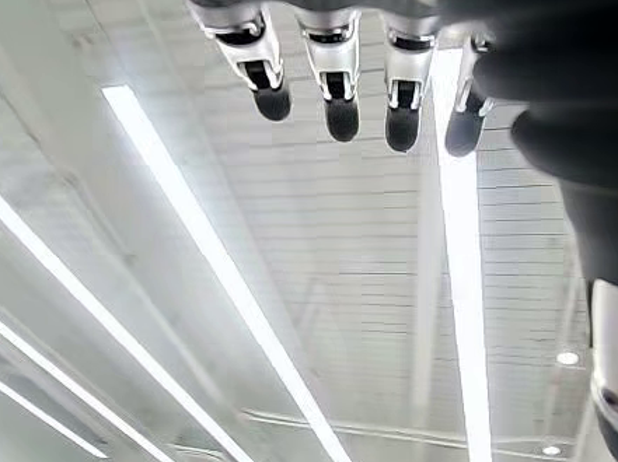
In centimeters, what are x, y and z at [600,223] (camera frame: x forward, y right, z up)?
(9.1, 6.4, 0.2)

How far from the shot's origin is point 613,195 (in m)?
0.075

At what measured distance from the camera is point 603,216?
3.40 inches

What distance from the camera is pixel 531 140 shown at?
7.9 cm

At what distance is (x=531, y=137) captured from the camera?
0.078 m

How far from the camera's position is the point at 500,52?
0.218 feet

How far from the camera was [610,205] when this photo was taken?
0.283 ft

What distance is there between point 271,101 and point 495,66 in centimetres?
11.5

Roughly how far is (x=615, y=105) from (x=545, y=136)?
0.053 ft

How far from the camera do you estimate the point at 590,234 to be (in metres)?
0.100

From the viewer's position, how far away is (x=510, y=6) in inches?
2.32

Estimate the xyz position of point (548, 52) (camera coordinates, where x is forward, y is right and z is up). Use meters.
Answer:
(0.060, 0.034, 0.025)

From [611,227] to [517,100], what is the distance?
4.4cm

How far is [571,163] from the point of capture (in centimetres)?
7.3

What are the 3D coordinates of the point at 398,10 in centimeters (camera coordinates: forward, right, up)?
(8.5, 1.7, 4.1)
